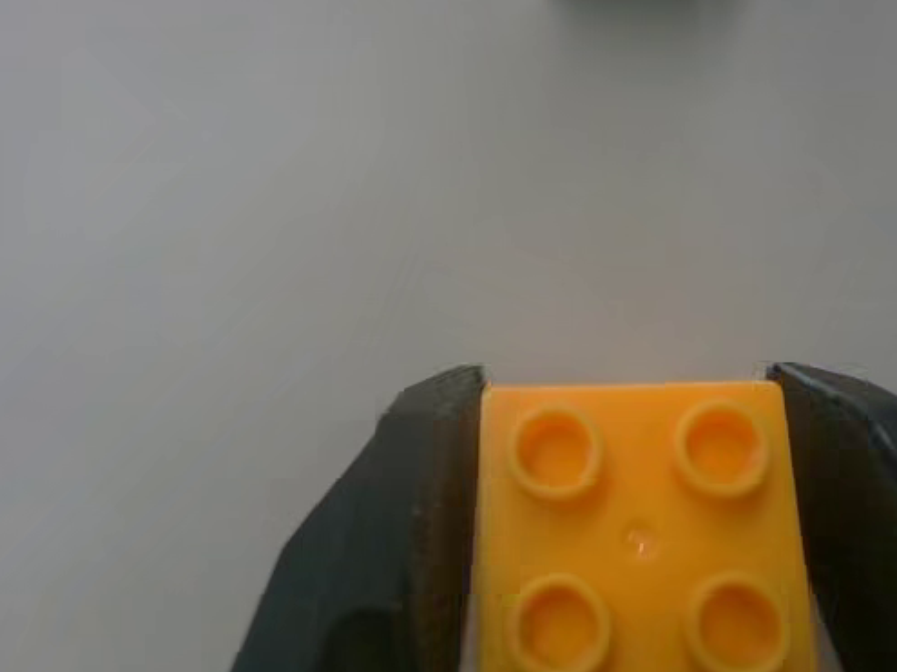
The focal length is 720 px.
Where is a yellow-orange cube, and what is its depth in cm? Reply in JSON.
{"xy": [640, 578], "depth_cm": 7.6}
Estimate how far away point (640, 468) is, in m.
0.080
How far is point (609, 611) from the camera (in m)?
0.074
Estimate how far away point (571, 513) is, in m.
0.079
